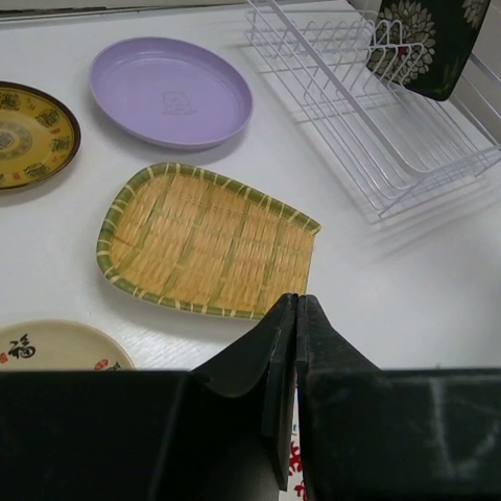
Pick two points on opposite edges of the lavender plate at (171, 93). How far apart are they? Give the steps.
True size ≈ 19.5 cm
Edges: (91, 73), (251, 113)
Size in the image = √((251 − 91)² + (113 − 73)²) = 165 px
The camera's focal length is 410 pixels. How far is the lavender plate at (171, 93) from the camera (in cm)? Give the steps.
Depth = focal length × true size / size in the image = 410 × 19.5 / 165 = 48.5 cm
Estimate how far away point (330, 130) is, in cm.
60.9
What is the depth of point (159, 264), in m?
0.40
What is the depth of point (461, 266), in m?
0.56
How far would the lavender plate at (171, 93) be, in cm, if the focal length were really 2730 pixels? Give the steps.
Depth = focal length × true size / size in the image = 2730 × 19.5 / 165 = 322.6 cm
